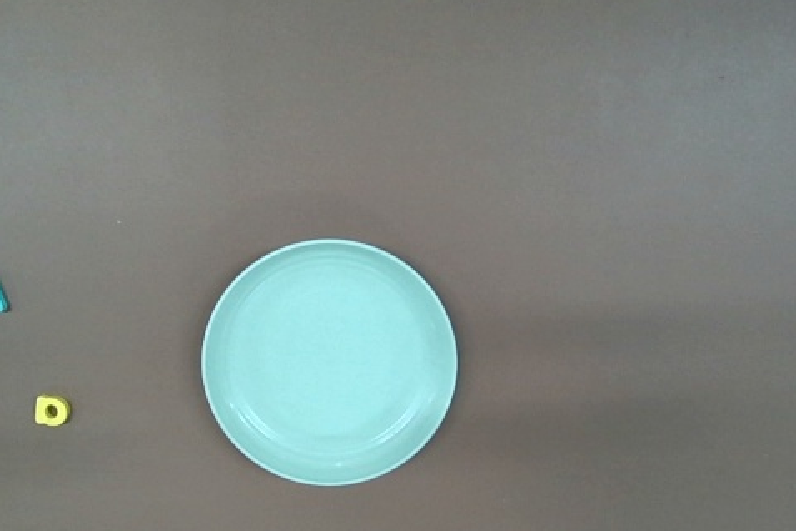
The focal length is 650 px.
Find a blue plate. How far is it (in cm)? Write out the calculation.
Pixel: (328, 362)
Edge pixels: (241, 274), (416, 450)
Apparent size = √((416 − 241)² + (450 − 274)²) = 248 px
Actual size ≈ 19.8 cm
Distance = focal length × actual size / apparent size = 650 × 19.8 / 248 = 51.9 cm
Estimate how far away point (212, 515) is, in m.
0.56
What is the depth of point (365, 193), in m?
0.50
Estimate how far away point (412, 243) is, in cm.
50.8
